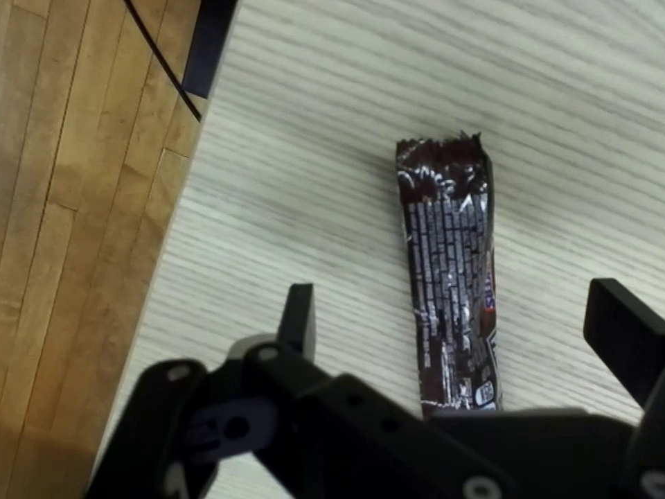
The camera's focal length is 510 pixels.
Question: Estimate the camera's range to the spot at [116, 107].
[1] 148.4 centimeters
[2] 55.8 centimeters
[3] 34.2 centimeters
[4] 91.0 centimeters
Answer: [4]

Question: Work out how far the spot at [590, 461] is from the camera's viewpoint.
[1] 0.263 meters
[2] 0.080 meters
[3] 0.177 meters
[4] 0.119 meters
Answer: [2]

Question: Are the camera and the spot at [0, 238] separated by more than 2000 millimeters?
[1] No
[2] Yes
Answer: [1]

